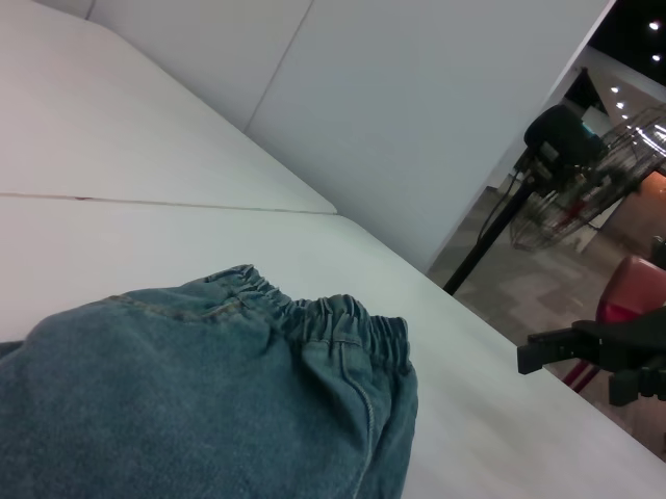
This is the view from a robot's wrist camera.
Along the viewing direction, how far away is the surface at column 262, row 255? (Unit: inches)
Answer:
It's about 24.1 inches away.
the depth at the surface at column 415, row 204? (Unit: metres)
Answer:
It's 0.926 metres away.
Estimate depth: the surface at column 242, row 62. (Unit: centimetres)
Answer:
Estimated at 102.1 centimetres.
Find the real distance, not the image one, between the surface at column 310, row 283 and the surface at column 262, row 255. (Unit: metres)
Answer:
The distance is about 0.054 metres.
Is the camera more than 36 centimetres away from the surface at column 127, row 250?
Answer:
yes
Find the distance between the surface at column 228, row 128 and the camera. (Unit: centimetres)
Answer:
I'd estimate 97.8 centimetres.
